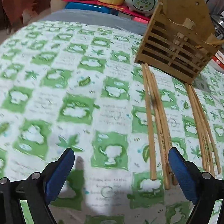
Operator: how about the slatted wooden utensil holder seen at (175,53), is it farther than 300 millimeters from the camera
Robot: no
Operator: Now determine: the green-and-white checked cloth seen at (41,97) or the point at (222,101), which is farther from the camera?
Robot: the point at (222,101)
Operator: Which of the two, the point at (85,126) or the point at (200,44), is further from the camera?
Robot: the point at (200,44)
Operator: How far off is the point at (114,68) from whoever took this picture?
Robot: 216 millimeters
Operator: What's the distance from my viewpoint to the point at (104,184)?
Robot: 119 millimeters
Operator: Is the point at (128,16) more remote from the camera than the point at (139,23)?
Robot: yes
